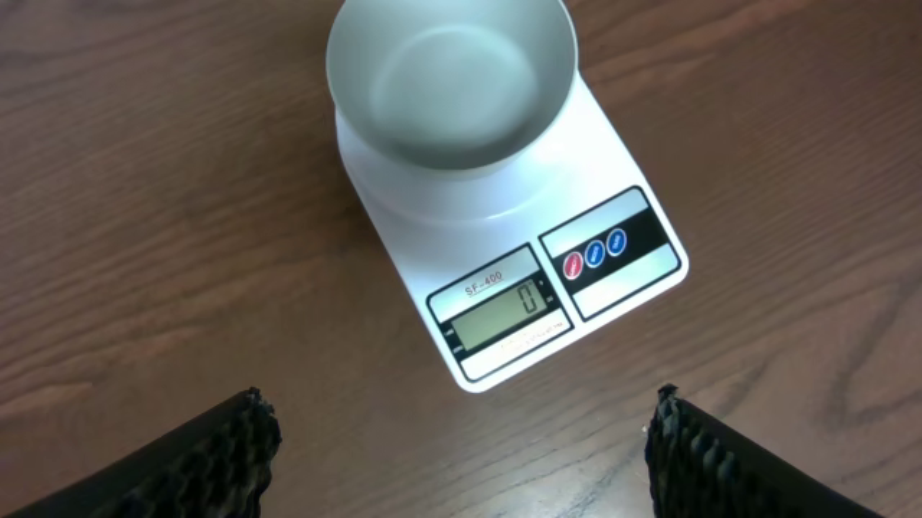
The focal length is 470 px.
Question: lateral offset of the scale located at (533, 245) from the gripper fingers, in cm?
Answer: Right by 4 cm.

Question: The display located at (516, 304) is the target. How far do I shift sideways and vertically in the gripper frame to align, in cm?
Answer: Right by 3 cm / down by 7 cm.

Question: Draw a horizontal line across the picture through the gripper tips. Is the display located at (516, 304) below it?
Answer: No.

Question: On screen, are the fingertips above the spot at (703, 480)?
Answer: Yes.

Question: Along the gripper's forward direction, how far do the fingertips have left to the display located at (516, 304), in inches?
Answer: 6 in.

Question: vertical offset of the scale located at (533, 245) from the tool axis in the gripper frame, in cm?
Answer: Down by 4 cm.

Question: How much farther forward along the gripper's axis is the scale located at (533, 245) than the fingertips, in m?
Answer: 0.17 m.

